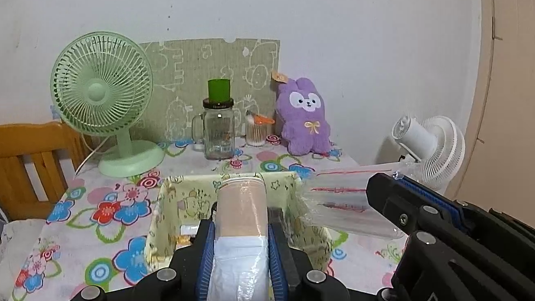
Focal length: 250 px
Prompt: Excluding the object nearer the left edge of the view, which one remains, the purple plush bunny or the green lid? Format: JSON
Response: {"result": "the purple plush bunny"}

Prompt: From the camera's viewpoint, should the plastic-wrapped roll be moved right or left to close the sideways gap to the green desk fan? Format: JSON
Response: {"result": "left"}

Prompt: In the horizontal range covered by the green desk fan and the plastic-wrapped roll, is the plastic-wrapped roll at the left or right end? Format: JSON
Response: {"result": "right"}

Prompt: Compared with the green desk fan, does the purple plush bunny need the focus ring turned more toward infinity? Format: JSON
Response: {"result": "yes"}

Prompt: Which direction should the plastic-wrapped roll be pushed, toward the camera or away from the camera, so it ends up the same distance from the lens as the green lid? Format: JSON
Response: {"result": "away from the camera"}

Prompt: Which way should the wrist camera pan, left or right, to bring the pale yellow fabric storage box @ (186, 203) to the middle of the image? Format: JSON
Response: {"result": "left"}

